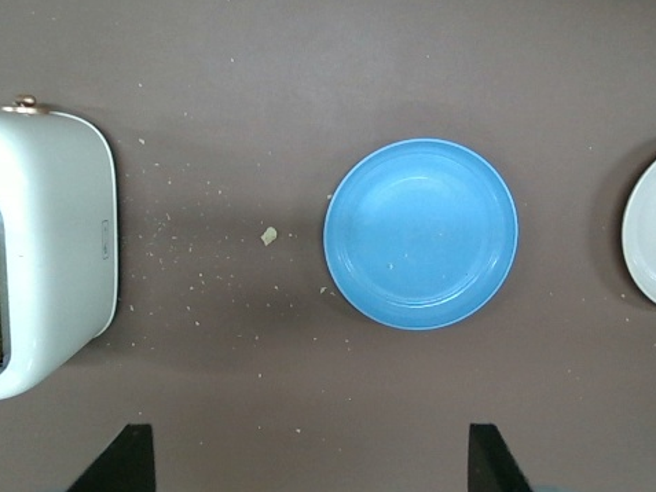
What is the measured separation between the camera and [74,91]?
0.527 meters

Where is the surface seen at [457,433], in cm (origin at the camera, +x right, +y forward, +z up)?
(15.0, 61.4, -21.7)

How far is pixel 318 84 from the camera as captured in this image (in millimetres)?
530

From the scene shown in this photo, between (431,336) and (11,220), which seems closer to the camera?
(11,220)

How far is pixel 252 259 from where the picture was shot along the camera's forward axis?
1.857 feet

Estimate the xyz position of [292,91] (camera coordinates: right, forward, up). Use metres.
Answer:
(-0.036, 0.531, 0.155)

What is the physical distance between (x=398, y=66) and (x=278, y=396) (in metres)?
0.376

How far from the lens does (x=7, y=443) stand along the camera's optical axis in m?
0.605

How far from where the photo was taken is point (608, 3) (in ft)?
1.697

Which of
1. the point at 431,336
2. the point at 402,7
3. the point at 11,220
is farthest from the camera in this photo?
the point at 431,336

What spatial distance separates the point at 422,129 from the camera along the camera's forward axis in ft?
1.775

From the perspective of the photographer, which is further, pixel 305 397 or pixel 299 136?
pixel 305 397

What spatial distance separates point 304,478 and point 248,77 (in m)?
0.450

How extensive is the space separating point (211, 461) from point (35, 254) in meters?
0.332

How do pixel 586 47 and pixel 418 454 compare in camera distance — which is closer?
pixel 586 47

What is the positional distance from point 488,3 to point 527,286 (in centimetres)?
29.8

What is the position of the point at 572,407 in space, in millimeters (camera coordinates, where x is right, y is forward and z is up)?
(284, 609, -188)

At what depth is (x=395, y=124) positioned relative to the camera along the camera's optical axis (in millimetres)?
540

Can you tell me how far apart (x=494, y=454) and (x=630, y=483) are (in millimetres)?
644

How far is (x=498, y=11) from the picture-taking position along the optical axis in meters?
0.518

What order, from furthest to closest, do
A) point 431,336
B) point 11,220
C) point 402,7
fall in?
1. point 431,336
2. point 402,7
3. point 11,220

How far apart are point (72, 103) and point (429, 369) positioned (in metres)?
0.465

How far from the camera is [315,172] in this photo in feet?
1.800
